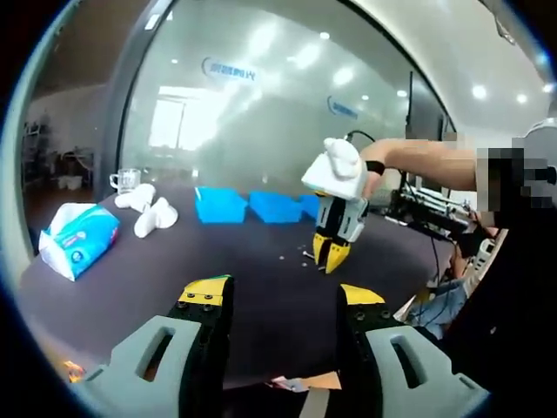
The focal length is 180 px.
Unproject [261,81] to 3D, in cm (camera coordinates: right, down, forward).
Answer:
(-9.7, -53.3, 68.3)

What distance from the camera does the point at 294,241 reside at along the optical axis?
407mm

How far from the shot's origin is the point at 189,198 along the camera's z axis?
1.902 ft

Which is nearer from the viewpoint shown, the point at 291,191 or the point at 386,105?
the point at 291,191

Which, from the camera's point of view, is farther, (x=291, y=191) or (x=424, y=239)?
(x=291, y=191)

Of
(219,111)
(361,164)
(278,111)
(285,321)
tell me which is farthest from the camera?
(278,111)

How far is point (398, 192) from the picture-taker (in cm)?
80.7

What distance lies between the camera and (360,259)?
0.36m

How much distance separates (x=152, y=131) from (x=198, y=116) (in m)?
0.20

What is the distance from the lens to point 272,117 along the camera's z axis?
75.8 cm

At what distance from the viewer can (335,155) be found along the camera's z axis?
0.694 ft

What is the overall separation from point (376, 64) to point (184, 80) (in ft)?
4.06

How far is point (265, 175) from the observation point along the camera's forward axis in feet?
2.70

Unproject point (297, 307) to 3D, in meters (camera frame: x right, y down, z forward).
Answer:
(0.017, 0.129, 0.201)

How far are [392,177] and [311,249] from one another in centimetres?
123.6

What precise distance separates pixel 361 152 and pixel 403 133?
4.489 feet

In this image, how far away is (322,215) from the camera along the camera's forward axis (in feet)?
1.01
